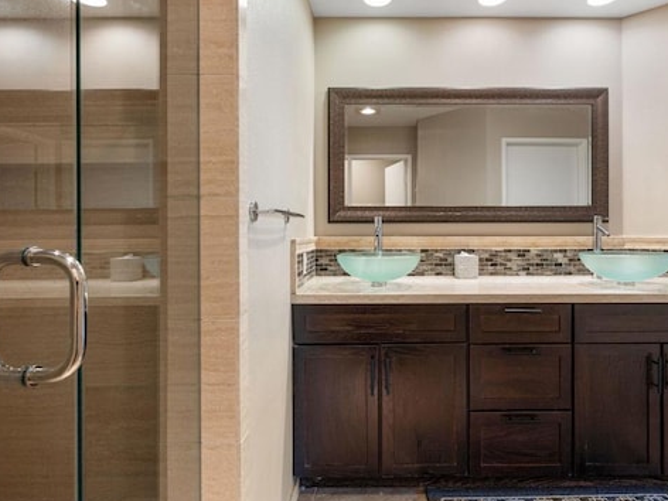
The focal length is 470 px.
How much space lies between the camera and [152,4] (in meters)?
1.04

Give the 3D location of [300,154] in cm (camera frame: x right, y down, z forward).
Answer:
(-15, -44, 218)

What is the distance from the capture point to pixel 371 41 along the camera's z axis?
2.59m

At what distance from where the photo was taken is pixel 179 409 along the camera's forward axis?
1100mm

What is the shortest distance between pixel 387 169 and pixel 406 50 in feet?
2.23

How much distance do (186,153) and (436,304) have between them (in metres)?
1.26

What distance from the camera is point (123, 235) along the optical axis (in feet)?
3.34

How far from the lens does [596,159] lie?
2.53 meters

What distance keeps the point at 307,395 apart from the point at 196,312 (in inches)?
40.6

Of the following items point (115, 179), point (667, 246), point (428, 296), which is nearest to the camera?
point (115, 179)

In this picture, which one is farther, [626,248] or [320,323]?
[626,248]

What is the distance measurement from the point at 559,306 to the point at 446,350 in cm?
52

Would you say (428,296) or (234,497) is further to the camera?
(428,296)

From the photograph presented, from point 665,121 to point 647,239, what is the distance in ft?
2.13

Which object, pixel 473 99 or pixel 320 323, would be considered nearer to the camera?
pixel 320 323

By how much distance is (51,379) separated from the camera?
2.65ft

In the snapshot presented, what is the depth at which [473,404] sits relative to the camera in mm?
1958

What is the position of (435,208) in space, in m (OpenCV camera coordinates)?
(0.57, -0.23, 2.58)

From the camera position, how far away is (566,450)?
193cm

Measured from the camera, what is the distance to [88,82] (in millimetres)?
956

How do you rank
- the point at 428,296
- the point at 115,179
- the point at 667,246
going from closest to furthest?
the point at 115,179, the point at 428,296, the point at 667,246

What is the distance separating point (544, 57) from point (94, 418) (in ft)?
8.81

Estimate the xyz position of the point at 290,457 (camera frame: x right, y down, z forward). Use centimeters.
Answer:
(-17, 84, 194)
